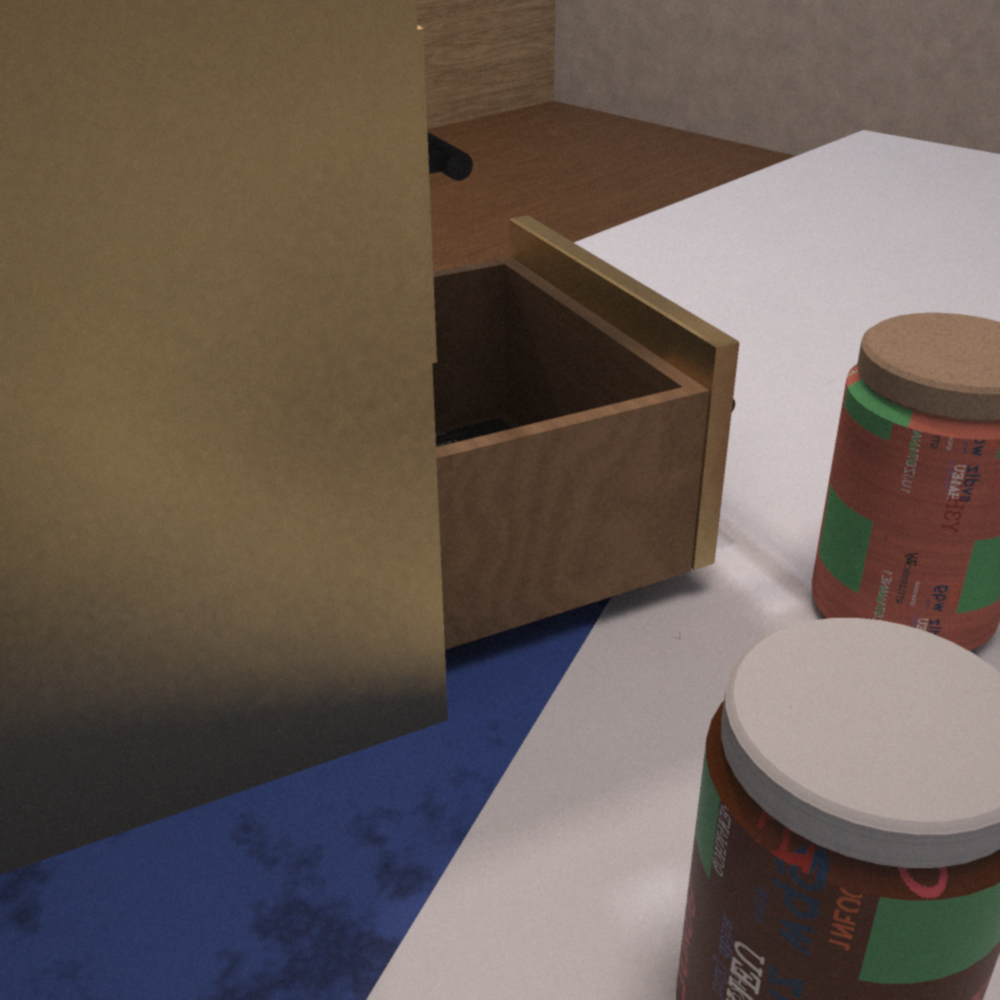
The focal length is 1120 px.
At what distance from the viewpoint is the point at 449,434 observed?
1.919 ft

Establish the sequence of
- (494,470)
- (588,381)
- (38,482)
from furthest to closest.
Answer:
(588,381)
(494,470)
(38,482)

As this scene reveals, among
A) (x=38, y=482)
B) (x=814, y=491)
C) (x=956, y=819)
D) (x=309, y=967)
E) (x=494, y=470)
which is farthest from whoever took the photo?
(x=814, y=491)

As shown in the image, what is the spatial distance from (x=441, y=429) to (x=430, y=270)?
26.0 cm

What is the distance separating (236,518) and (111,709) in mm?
83

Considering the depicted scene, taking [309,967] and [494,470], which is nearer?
[309,967]

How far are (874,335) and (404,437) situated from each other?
0.699 ft

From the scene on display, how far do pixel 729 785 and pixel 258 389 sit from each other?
18.9 centimetres

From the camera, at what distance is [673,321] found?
0.494 meters

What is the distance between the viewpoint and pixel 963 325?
48.1 cm

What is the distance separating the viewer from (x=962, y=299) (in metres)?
0.861

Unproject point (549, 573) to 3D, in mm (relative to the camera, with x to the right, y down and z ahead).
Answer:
(22, 32, 491)

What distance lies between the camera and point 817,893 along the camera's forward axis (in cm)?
26.4

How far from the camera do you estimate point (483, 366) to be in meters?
0.643

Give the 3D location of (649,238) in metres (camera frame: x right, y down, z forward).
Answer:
(0.132, -0.231, 0.987)

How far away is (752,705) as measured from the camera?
0.283m

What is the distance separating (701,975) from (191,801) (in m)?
0.208

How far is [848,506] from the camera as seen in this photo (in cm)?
48.4

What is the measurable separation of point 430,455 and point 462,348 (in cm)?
23.9

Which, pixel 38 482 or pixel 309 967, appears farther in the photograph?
pixel 309 967

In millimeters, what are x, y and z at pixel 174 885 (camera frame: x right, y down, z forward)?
(-116, 137, 399)

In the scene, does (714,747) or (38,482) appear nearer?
(714,747)

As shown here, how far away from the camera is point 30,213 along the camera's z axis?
30.3 cm
